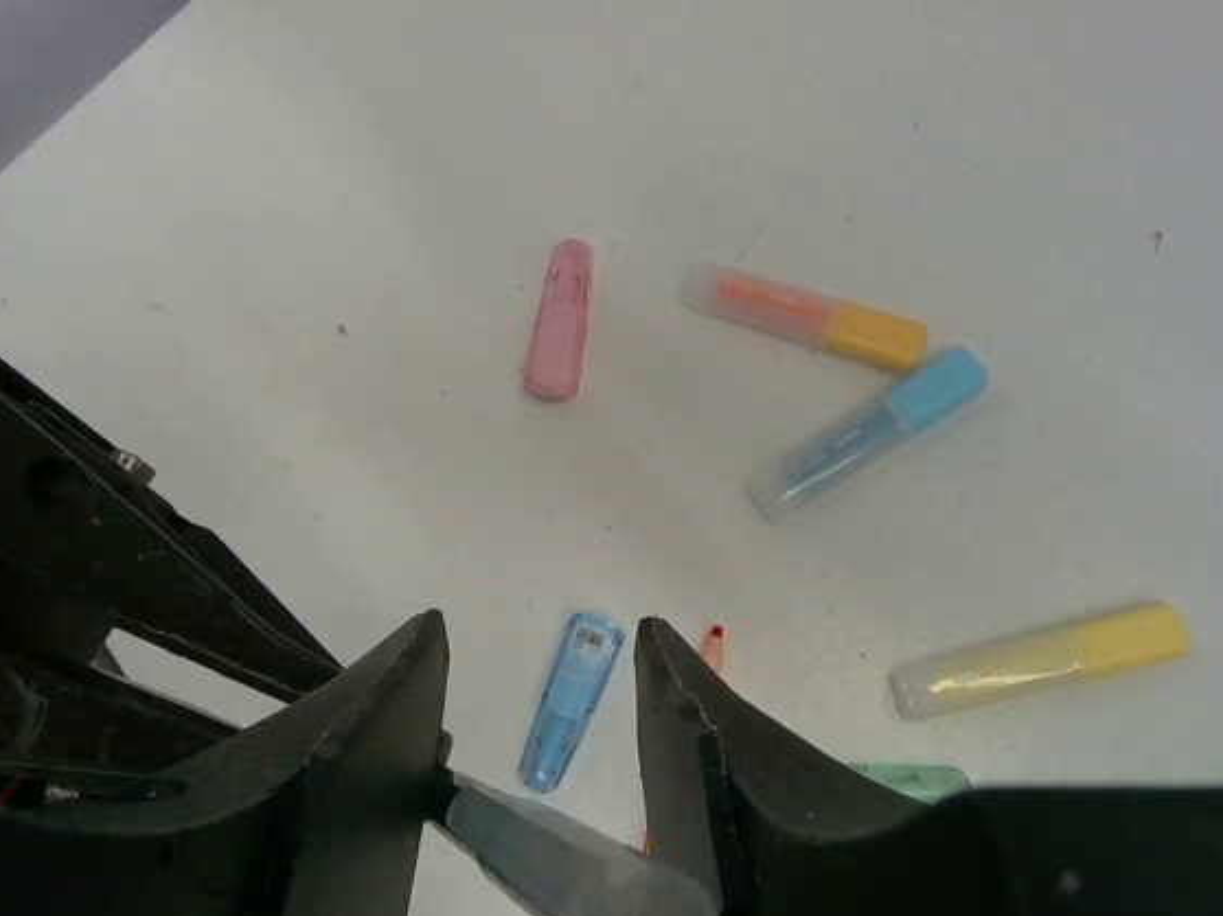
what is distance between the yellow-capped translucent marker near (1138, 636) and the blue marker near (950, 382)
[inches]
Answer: It's about 5.3 in.
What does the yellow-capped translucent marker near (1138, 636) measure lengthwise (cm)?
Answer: It measures roughly 12.0 cm.
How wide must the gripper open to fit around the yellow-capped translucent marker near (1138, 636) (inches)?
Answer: About 0.9 in across.
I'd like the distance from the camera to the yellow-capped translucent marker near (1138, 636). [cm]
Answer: Around 35.7 cm.
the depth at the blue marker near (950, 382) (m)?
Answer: Looks like 0.390 m.
